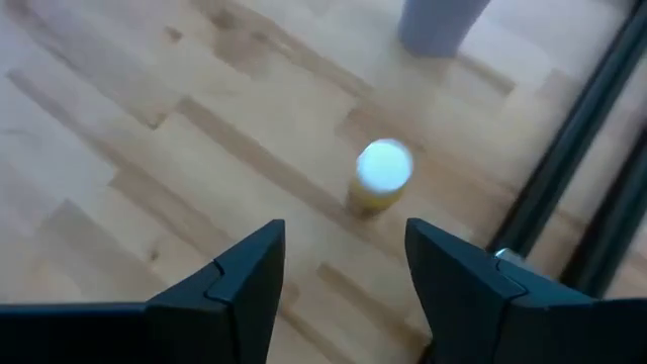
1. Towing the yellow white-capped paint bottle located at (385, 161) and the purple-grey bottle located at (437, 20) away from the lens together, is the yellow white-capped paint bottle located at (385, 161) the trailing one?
yes
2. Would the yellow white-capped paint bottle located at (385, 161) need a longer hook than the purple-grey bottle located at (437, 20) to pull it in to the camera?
no
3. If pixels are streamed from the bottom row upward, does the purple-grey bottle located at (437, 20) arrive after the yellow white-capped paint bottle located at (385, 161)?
yes
